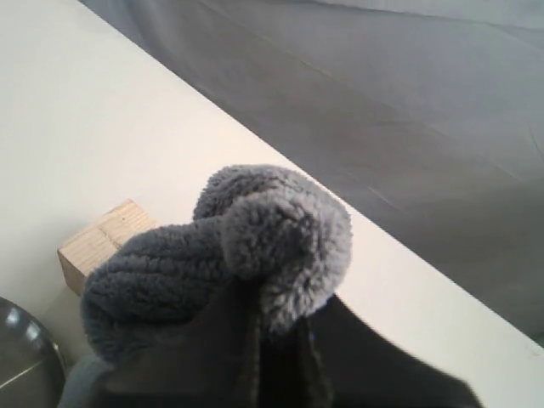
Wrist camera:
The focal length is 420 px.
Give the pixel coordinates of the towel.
(256,246)
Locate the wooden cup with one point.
Not found.
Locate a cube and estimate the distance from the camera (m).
(106,242), 0.388 m
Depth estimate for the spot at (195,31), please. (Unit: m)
Roughly 1.190 m.
